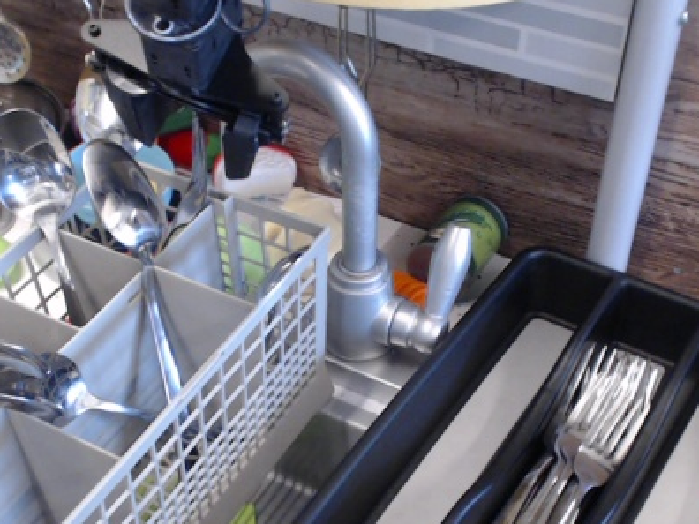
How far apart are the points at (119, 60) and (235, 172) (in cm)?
8.0
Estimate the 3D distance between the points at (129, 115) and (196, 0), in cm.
11.0
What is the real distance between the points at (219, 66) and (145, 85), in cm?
4.3
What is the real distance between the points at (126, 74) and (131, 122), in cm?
3.1
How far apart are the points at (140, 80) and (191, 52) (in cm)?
6.2
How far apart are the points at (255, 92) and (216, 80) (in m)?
0.02
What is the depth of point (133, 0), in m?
0.46
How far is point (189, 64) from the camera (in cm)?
47.5
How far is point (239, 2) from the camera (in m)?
0.49
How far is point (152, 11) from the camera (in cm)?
44.9
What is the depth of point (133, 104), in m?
0.53
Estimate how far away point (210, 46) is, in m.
0.48
